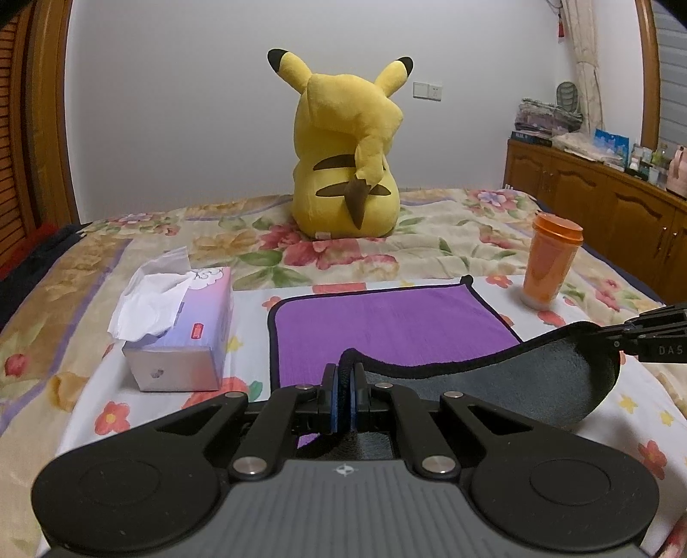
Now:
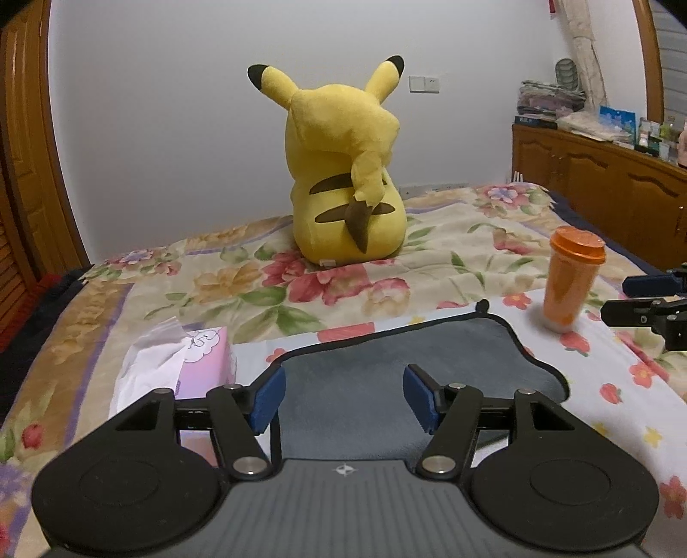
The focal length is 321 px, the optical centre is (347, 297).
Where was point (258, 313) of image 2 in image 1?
[254, 272]
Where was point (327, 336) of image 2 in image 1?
[321, 289]
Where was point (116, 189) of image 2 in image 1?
[117, 159]
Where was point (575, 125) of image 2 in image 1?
[569, 144]
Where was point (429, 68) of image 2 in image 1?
[434, 77]
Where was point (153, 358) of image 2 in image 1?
[158, 283]
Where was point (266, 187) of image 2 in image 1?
[264, 173]
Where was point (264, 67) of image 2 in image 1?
[284, 52]
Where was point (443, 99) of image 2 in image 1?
[444, 108]
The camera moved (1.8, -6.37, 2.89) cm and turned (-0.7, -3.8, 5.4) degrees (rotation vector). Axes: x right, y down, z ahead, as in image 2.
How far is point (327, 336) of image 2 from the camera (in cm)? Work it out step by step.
Same point in image 1: (321, 289)
Lens distortion: small
Without the rotation = (321, 289) rotated by (0.7, 3.8, -5.4) degrees = (341, 287)
Parallax in y = 287 - 336 = -49 px
Pixels from centre = 287 - 297 = -10 px
Depth = (focal length * move down - pixels from centre * move ahead) / parallax = (321 * (-6.37) - (-10) * 2.89) / (-49) = (-2044.77 - (-28.9)) / (-49) = -2015.87 / (-49) = 41.1 cm
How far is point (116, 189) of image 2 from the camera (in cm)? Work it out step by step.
Same point in image 1: (117, 159)
Lens distortion: too large to triangulate
Estimated depth ~ 124.7 cm
